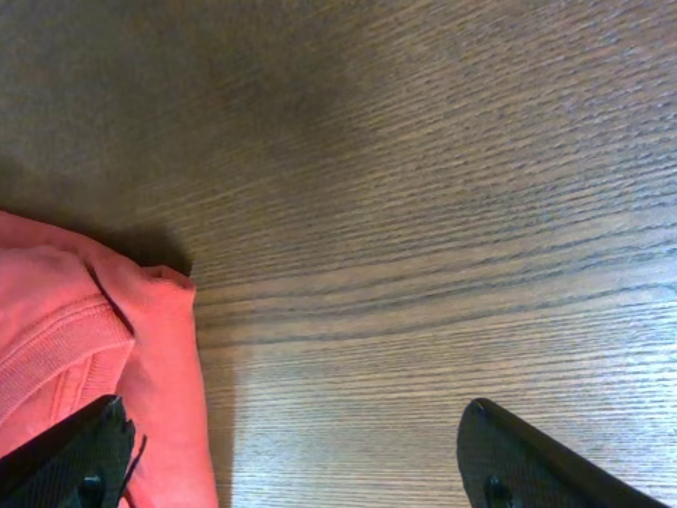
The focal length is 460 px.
By how much, and which way, is the fabric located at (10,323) off to the side of the gripper? Round it.
=> left: 4 in
